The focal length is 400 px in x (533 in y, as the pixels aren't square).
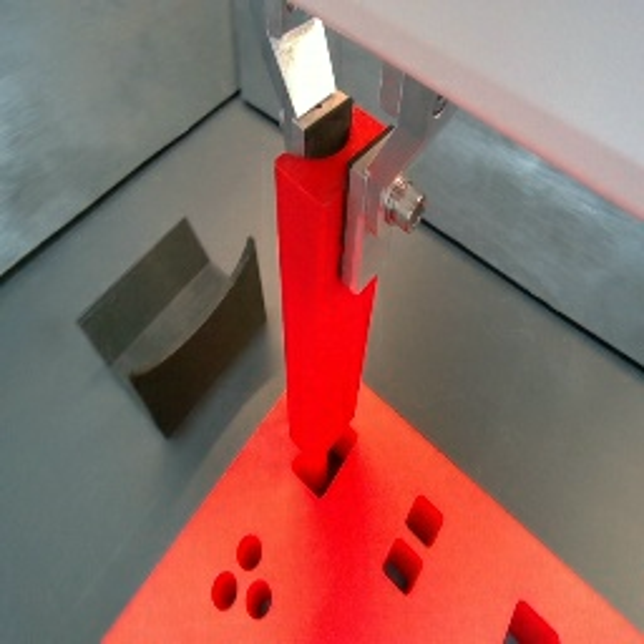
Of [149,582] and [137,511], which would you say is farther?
[137,511]

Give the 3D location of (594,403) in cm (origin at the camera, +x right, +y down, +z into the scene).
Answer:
(23.0, 4.9, 32.0)

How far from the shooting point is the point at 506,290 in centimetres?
37.3

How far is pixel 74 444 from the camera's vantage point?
1.034ft

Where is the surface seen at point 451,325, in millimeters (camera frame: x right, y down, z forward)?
(125, 1, 358)

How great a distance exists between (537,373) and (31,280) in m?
0.483

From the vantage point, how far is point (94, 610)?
0.263m

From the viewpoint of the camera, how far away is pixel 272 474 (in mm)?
251

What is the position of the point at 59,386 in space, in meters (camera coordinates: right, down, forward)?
(-0.221, 0.040, 0.339)

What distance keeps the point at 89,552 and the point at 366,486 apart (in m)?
0.201

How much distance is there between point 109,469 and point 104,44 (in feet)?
1.153

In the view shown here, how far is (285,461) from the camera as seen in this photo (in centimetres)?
25.4

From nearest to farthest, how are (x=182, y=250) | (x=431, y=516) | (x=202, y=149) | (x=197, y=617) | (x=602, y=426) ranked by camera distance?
(x=197, y=617) < (x=431, y=516) < (x=602, y=426) < (x=182, y=250) < (x=202, y=149)

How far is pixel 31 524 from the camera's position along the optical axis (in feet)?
0.945

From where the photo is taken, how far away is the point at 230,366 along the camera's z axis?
345 millimetres

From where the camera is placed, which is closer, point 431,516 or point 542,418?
point 431,516

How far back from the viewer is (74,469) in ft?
1.004

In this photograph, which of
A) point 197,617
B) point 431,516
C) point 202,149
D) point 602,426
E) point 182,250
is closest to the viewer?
point 197,617

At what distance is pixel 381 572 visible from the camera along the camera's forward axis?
22.4cm

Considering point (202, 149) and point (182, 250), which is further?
point (202, 149)

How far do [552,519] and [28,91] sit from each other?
1.811 ft

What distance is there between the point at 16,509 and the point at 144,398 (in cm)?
12.3

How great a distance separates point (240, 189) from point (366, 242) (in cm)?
34.5
